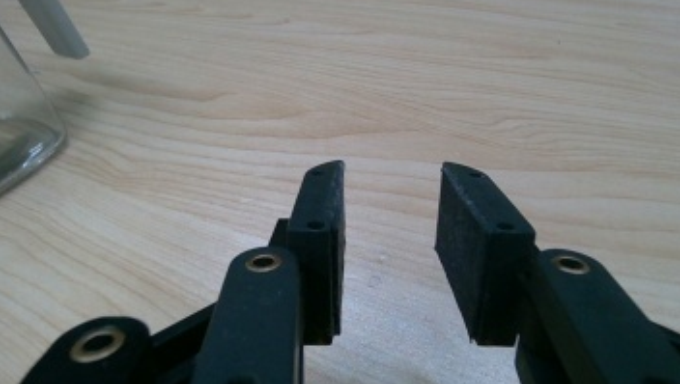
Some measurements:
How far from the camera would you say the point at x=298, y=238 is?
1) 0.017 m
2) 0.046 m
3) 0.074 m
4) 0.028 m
3)
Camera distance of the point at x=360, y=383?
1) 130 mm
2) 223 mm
1)
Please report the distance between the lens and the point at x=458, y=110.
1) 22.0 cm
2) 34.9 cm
1)
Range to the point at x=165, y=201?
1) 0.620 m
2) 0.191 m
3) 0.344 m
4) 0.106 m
2)
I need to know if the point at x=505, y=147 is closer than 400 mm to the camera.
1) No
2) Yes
2)
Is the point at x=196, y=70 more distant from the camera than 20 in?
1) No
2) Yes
1)
